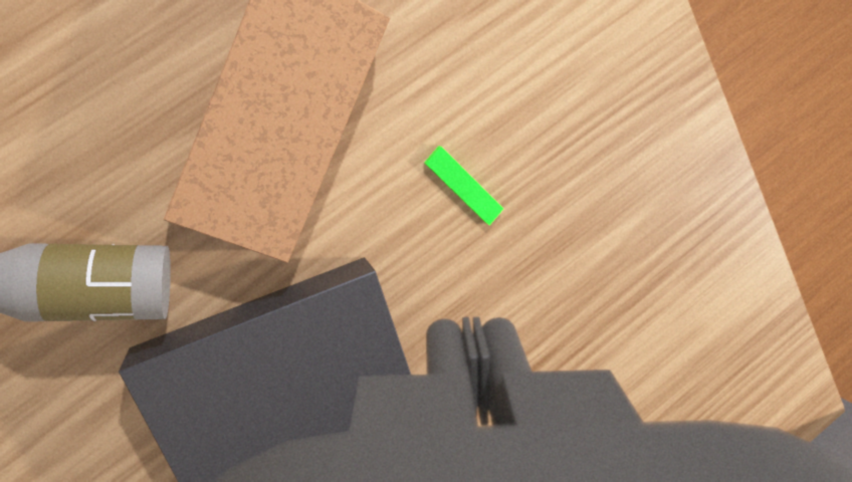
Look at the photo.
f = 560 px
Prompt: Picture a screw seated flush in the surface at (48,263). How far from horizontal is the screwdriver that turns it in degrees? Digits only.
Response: 45

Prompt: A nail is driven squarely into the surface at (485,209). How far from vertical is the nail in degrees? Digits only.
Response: 0

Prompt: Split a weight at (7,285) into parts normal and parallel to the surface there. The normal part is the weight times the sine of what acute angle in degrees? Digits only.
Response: 64

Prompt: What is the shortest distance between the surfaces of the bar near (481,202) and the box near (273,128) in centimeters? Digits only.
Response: 6.4

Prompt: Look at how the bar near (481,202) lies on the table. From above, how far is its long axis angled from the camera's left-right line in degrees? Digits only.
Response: 44

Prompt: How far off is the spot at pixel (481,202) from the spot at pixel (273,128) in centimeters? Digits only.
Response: 15.2

